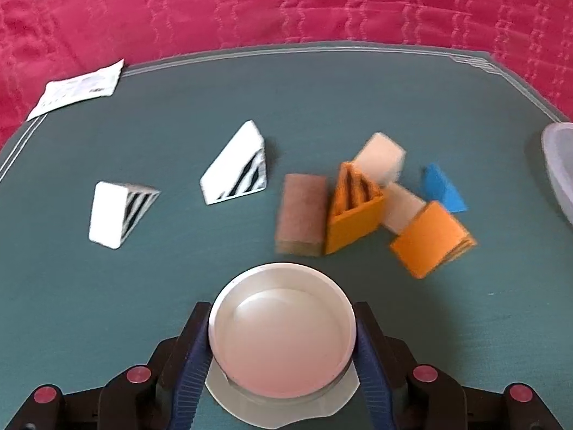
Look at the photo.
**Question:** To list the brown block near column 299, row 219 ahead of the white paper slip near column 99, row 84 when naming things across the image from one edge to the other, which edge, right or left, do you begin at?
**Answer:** right

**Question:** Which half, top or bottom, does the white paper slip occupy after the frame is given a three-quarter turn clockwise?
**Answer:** bottom

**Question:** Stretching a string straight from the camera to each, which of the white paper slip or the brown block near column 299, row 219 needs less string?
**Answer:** the brown block

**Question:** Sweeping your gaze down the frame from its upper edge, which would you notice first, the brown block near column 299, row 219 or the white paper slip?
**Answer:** the white paper slip

